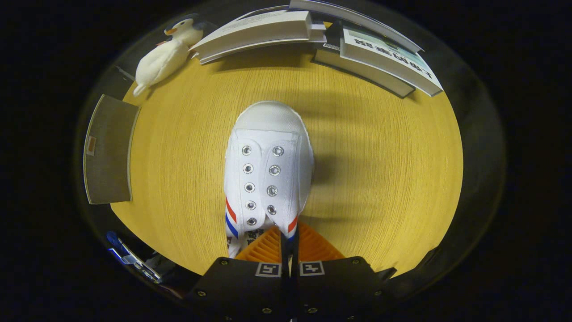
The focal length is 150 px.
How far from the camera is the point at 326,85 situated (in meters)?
0.170

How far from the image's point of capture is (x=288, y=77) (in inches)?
6.74

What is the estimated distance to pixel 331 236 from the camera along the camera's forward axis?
0.543 ft

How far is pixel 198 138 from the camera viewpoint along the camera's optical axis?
0.565ft

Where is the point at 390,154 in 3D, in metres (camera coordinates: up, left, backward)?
(0.019, -0.137, -0.166)

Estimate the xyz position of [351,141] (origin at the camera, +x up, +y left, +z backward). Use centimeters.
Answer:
(3.7, -7.7, -16.7)

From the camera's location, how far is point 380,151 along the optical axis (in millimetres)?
166

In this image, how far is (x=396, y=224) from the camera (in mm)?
163

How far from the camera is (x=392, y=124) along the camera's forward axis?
0.166 metres

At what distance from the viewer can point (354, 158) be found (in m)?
0.167

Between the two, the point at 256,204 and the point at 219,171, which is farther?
the point at 219,171

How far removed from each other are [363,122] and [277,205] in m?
0.156

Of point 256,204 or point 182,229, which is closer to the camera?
point 256,204

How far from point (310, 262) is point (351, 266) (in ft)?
0.079

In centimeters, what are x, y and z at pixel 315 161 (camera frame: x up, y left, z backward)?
(0.7, -3.0, -16.8)

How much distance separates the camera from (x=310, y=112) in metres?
0.169

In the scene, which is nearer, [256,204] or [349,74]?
[256,204]

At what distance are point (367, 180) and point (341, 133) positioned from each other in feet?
0.247

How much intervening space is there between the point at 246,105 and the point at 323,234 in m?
0.216

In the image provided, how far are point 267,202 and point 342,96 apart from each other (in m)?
0.178

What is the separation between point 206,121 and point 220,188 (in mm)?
107
